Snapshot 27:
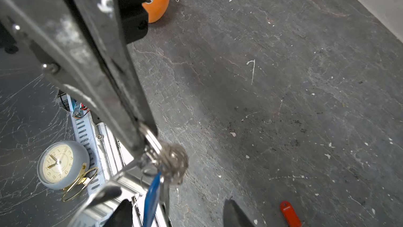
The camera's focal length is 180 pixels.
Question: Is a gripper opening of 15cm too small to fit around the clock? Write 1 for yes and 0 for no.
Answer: 0

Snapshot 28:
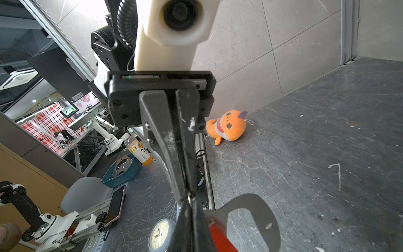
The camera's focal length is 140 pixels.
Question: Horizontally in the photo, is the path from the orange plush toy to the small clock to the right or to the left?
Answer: Left.

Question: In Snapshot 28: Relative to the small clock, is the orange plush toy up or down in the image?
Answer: Up.

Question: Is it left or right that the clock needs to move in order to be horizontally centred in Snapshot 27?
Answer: Right.

